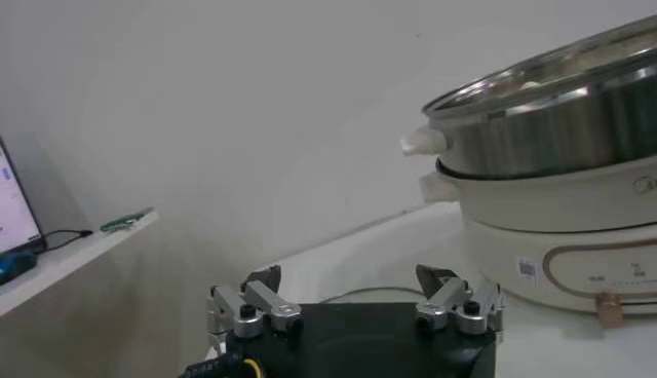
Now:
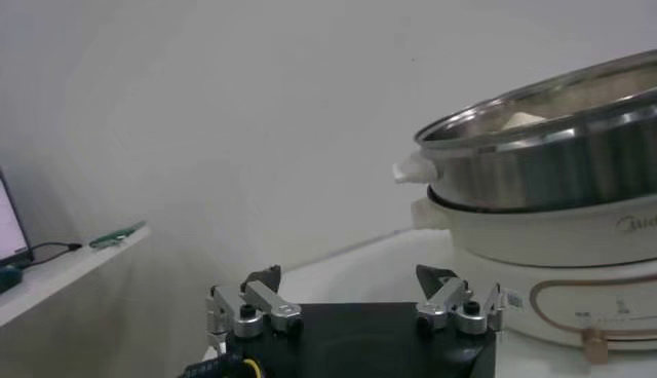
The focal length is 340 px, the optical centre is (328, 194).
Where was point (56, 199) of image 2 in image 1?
[66, 188]
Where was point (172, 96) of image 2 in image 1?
[176, 80]
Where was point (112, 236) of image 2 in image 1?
[122, 220]
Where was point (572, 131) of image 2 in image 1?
[584, 90]
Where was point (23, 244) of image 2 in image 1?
[35, 232]
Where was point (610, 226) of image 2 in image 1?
[625, 187]
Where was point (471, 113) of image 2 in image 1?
[480, 86]
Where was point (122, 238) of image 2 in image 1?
[132, 222]
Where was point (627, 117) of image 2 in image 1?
[642, 73]
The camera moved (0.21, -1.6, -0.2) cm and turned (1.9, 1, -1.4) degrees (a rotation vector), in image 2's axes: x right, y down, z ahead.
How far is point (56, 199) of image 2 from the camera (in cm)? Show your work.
In image 1: (66, 188)
Lens distortion: small
With the camera's turn undone = (66, 188) rotated by (-1.9, -1, 1.4) degrees = (57, 193)
Disparity in y = 193 − 199 = -6 px, too small to triangulate
Depth ≈ 73.9 cm
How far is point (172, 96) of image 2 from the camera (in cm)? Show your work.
In image 1: (176, 80)
Lens distortion: small
With the camera's turn undone = (176, 80) rotated by (-1.9, -1, 1.4) degrees = (173, 88)
Disparity in y = 88 − 96 = -8 px, too small to triangulate
Depth ≈ 67.8 cm
